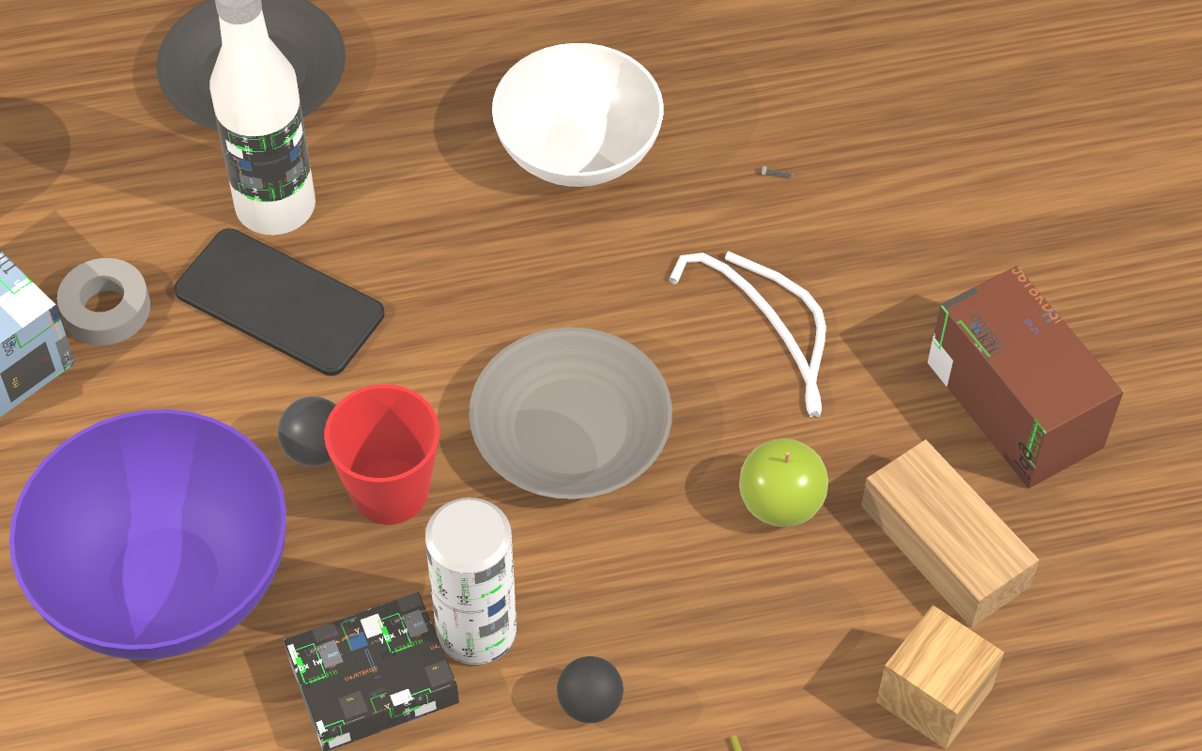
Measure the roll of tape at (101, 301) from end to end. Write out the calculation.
Real span ~ 6.3 cm
Edge pixels: (61, 315), (146, 287)
Span in the image = sqrt((146 - 61)**2 + (315 - 287)**2) = 89 px
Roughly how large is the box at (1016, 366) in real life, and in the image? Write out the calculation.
Real span ~ 14.2 cm
Edge pixels: (959, 295), (1088, 455)
Span in the image = sqrt((1088 - 959)**2 + (455 - 295)**2) = 206 px
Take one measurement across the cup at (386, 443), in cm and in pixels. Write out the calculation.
Real span ~ 9.3 cm
Edge pixels: (359, 388), (420, 510)
Span in the image = sqrt((420 - 359)**2 + (510 - 388)**2) = 136 px
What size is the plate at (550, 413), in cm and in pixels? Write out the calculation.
Real span ~ 14.0 cm
Edge pixels: (469, 413), (671, 413)
Span in the image = 671 - 469 = 202 px
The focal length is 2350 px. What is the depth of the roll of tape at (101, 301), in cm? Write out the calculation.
Distance from the camera = focal length * real span / span in the image = 2350 * 6.3 / 89 = 166.3 cm
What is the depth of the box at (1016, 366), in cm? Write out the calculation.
Distance from the camera = focal length * real span / span in the image = 2350 * 14.2 / 206 = 162.0 cm
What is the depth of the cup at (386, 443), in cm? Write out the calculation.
Distance from the camera = focal length * real span / span in the image = 2350 * 9.3 / 136 = 160.7 cm
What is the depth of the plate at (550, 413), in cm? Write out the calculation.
Distance from the camera = focal length * real span / span in the image = 2350 * 14.0 / 202 = 162.9 cm
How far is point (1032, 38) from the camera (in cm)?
184.1
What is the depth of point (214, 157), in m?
1.77
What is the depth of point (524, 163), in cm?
171.8
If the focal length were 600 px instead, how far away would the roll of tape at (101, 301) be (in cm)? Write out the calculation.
Distance from the camera = focal length * real span / span in the image = 600 * 6.3 / 89 = 42.5 cm
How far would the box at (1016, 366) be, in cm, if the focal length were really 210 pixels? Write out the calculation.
Distance from the camera = focal length * real span / span in the image = 210 * 14.2 / 206 = 14.5 cm
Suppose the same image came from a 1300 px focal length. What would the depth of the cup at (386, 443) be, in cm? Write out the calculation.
Distance from the camera = focal length * real span / span in the image = 1300 * 9.3 / 136 = 88.9 cm
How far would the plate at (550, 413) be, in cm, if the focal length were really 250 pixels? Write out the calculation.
Distance from the camera = focal length * real span / span in the image = 250 * 14.0 / 202 = 17.3 cm
